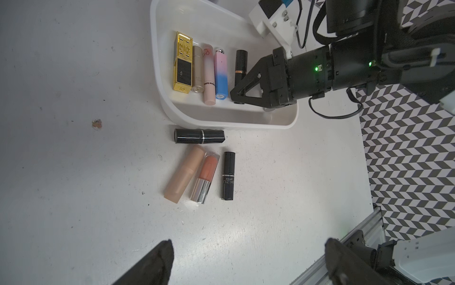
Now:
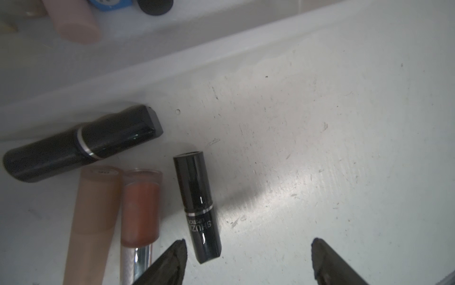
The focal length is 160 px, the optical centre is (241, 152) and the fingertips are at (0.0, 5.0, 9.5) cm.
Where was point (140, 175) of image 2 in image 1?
[212, 154]
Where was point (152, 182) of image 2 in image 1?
[216, 158]
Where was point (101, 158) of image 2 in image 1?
[203, 143]
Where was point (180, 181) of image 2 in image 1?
[225, 161]
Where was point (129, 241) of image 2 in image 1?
[203, 177]
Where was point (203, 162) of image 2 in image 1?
[234, 157]
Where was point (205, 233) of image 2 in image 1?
[230, 185]
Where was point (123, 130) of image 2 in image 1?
[216, 134]
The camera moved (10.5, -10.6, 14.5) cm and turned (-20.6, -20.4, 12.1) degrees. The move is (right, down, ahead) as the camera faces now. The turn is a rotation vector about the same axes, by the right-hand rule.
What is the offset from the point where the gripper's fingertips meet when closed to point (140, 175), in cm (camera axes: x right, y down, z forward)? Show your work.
Same point in image 1: (212, 154)
Lens distortion: small
Without the rotation = (212, 154) rotated by (20.6, 20.4, -12.1) degrees = (264, 94)
Disparity in x = 264 − 140 = 124 px
Pixels from centre = 264 − 241 = 23 px
Depth = (focal length × move right − pixels from centre × move ahead) ÷ disparity = (160 × 10.5 − 23 × 14.5) ÷ 124 = (1680 − 333.5) ÷ 124 = 1346.5 ÷ 124 = 10.9 cm
Right of the camera = (x − centre x) × depth ÷ focal length = (140 − 241) × 10.9 ÷ 160 = -6.9 cm
Down from the camera = (y − centre y) × depth ÷ focal length = (175 − 152) × 10.9 ÷ 160 = 1.6 cm
Offset = (right, down, depth) − fingertips = (-6.9, 1.6, 10.9) − (0.0, 5.0, 9.5) = (-6.9, -3.4, 1.4) cm
Between the fingers? no
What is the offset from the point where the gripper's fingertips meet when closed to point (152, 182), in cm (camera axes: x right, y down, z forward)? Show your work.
Same point in image 1: (216, 158)
Lens distortion: small
Without the rotation = (216, 158) rotated by (20.6, 20.4, -12.1) degrees = (269, 97)
Disparity in x = 269 − 152 = 117 px
Pixels from centre = 269 − 241 = 28 px
Depth = (focal length × move right − pixels from centre × move ahead) ÷ disparity = (160 × 10.5 − 28 × 14.5) ÷ 117 = (1680 − 406) ÷ 117 = 1274 ÷ 117 = 10.9 cm
Right of the camera = (x − centre x) × depth ÷ focal length = (152 − 241) × 10.9 ÷ 160 = -6.1 cm
Down from the camera = (y − centre y) × depth ÷ focal length = (182 − 152) × 10.9 ÷ 160 = 2.0 cm
Offset = (right, down, depth) − fingertips = (-6.1, 2.0, 10.9) − (0.0, 5.0, 9.5) = (-6.1, -3.0, 1.4) cm
Between the fingers? no
